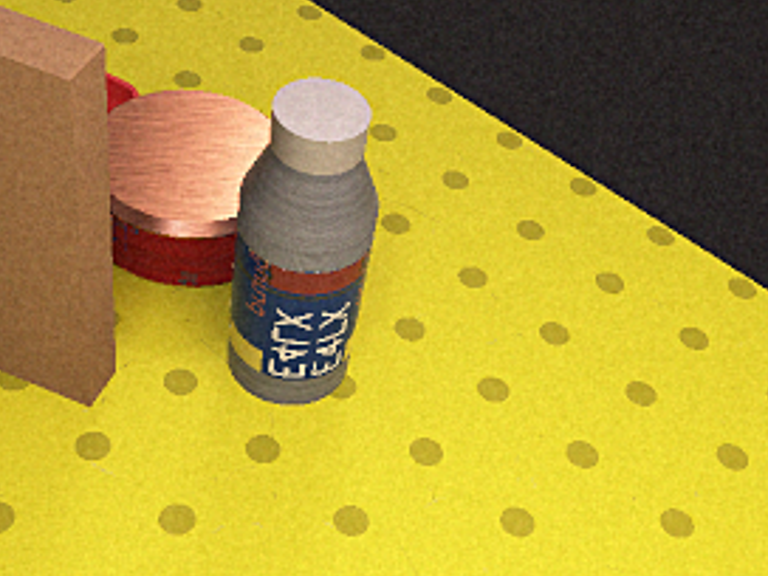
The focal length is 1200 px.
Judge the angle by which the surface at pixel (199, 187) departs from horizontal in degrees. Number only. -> 0
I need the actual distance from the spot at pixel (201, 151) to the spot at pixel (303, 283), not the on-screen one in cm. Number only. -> 10.6
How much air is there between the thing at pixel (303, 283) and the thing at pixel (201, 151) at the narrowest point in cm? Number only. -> 1.7
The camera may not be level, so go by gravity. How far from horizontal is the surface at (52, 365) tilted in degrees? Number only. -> 90
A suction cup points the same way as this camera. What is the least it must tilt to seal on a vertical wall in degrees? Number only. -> 46
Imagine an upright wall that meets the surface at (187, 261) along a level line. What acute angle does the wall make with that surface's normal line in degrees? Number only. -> 90
